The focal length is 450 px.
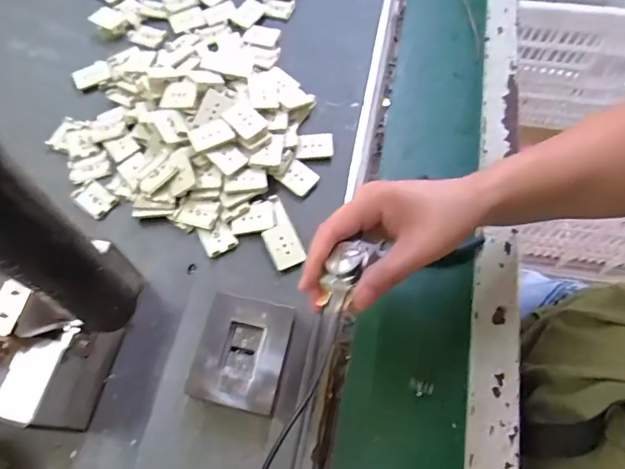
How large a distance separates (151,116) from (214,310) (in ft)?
0.656

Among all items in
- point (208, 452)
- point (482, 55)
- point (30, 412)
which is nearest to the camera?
point (30, 412)

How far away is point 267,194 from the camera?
41.3 cm

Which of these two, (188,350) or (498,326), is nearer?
(188,350)

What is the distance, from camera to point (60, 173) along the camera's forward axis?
0.421 meters

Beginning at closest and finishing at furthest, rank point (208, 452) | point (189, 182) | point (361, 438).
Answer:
point (208, 452), point (361, 438), point (189, 182)

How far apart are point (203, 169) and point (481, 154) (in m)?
0.290

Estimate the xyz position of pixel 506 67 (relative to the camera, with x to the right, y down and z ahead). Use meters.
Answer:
(0.226, -0.195, 0.544)

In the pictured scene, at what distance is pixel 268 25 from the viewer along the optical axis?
0.506 meters

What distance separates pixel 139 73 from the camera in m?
0.455

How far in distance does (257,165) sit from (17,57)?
320 mm

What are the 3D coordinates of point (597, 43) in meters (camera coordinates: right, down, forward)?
(0.515, -0.346, 0.854)

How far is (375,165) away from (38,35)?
412 mm

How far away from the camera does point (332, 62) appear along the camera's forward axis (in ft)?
1.645

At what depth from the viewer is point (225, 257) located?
392 mm

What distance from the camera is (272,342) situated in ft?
1.110

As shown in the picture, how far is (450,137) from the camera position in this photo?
0.497 m

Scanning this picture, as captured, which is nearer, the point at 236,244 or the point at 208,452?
the point at 208,452

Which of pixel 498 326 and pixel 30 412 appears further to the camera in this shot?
pixel 498 326

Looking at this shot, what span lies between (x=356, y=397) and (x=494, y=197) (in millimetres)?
189

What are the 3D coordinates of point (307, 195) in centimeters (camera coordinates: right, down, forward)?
(-0.5, -3.6, 41.7)

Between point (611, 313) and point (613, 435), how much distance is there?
10.8 centimetres

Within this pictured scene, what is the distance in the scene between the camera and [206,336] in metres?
0.339
